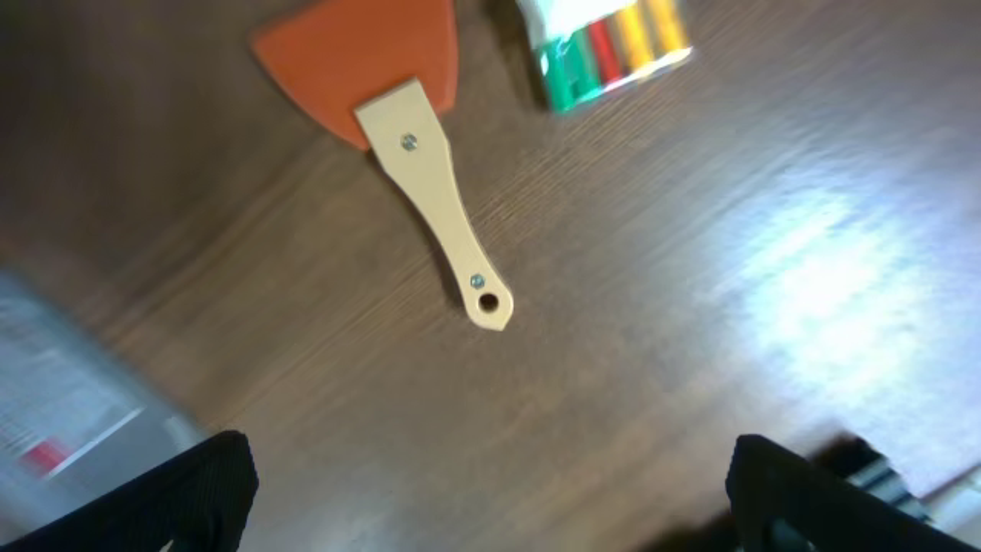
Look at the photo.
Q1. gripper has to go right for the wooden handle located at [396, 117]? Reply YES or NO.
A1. NO

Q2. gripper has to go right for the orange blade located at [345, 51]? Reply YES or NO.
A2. NO

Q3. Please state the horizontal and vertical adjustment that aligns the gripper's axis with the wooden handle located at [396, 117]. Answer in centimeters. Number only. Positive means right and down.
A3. [-4.4, -4.1]

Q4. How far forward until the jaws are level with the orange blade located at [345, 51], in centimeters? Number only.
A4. 18.5

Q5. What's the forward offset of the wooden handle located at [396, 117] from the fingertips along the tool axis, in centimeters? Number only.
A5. 17.3

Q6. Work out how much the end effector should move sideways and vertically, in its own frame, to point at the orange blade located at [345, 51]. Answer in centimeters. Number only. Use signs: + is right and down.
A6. [-6.8, -7.0]

